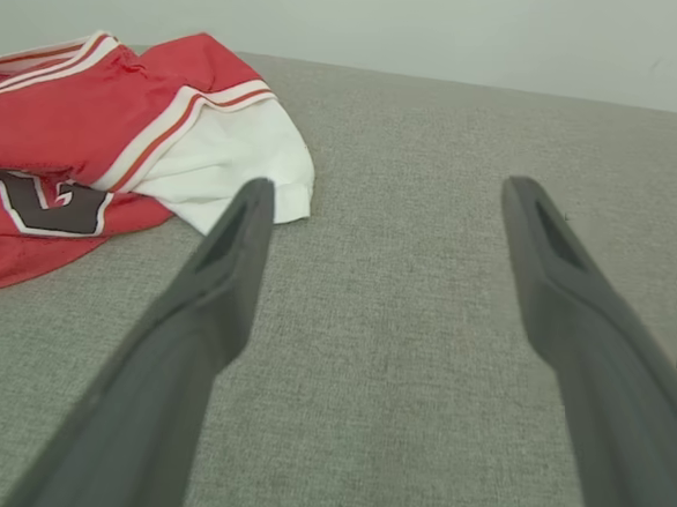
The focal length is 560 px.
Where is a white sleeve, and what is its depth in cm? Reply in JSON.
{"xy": [238, 146], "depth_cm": 32.0}
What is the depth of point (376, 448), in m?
0.20
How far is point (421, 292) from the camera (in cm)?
25.9
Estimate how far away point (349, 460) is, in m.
0.20
